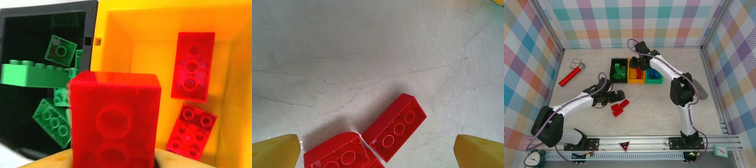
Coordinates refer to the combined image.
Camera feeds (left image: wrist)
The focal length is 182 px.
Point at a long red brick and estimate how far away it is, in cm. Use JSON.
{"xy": [113, 135], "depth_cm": 6.8}
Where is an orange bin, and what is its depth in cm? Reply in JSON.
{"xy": [118, 33], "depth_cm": 16.6}
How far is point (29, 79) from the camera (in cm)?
16.5
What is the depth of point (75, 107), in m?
0.065
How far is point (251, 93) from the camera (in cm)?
10.9
